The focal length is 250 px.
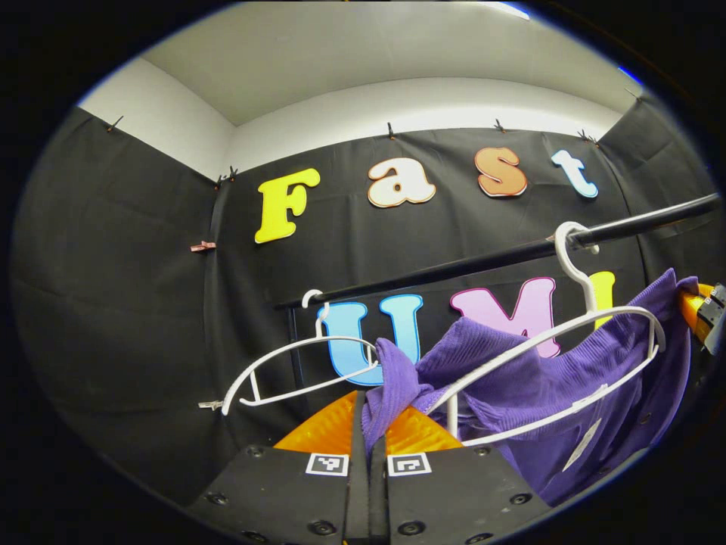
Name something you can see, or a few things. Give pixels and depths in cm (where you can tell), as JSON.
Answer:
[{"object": "black rail", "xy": [490, 261], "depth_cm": 21.1}, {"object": "purple ribbed garment", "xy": [550, 378]}]

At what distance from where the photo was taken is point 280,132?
1503 millimetres

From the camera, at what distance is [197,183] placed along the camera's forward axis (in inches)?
34.74

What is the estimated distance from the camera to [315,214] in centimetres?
84.8

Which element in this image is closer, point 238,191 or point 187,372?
point 187,372

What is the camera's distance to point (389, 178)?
0.82 metres

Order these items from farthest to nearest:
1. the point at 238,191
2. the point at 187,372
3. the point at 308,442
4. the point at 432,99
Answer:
1. the point at 432,99
2. the point at 238,191
3. the point at 187,372
4. the point at 308,442

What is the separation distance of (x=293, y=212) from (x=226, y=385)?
817 mm

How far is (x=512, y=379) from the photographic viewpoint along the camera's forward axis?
147mm

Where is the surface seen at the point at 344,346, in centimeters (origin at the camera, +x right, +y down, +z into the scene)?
(-5.8, 25.9, 71.5)

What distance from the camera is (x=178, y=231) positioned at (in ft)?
2.51

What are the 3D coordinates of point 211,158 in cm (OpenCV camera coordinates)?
(-117.8, -100.4, 140.8)

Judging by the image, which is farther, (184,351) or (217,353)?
(217,353)

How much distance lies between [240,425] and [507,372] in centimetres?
102.8

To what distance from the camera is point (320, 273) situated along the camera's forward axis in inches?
31.29

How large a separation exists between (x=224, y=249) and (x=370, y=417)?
3.341 ft

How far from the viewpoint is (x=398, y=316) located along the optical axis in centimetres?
69.7

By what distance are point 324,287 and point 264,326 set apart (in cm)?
28.1
